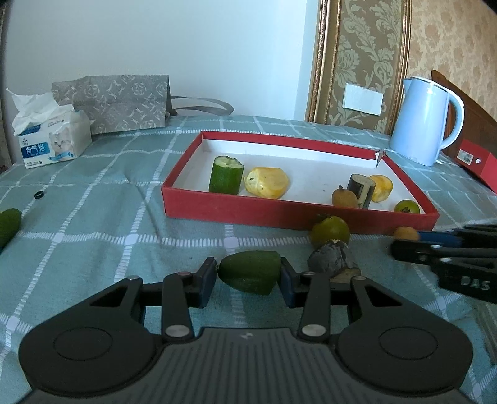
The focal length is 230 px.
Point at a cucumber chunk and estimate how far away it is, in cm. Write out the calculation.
Position in the image: (226, 174)
Opposite edges: (211, 172), (242, 178)
Size in pixels = sqrt((242 - 211)^2 + (178 - 172)^2) = 32 px
Physical size ≈ 3.4 cm
Distance = focal length * physical size / size in pixels = 230 * 3.4 / 32 = 24.4 cm
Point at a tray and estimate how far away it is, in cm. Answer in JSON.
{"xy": [279, 213], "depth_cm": 21.2}
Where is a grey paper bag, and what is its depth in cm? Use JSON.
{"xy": [114, 103], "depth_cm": 40.2}
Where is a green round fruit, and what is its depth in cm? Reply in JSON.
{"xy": [330, 230], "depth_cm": 18.4}
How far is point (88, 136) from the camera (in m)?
0.371
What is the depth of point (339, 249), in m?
0.156
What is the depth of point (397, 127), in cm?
52.6
